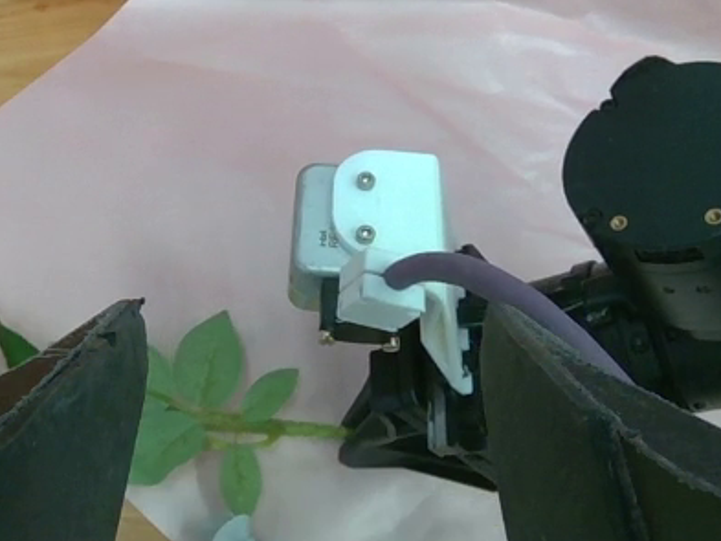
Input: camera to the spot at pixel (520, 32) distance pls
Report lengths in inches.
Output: 19.0 in
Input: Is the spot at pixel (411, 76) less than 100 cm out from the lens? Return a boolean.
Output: True
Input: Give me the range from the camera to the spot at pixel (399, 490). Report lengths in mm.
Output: 377 mm
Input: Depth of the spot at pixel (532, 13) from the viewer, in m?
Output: 0.486 m
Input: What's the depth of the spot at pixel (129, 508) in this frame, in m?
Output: 0.354 m
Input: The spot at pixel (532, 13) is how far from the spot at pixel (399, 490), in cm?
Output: 29.6 cm
